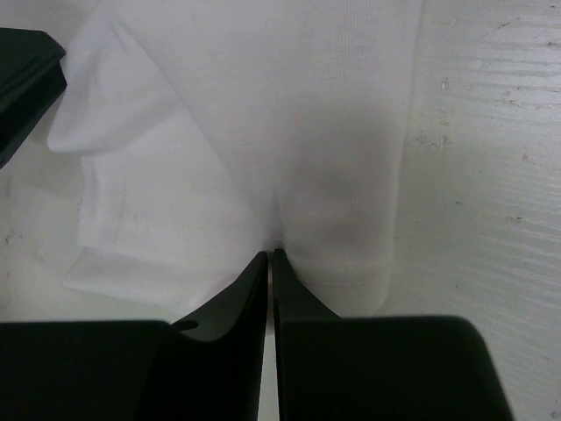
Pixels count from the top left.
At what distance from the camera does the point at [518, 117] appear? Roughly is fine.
Approx. 108 millimeters
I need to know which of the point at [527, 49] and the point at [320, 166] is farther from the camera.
The point at [320, 166]
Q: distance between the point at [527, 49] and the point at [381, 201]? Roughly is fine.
Approx. 65 millimeters
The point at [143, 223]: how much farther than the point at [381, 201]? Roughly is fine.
Approx. 61 millimeters
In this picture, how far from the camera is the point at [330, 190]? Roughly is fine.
Approx. 140 millimeters
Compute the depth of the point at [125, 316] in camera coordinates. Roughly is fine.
Approx. 230 millimeters
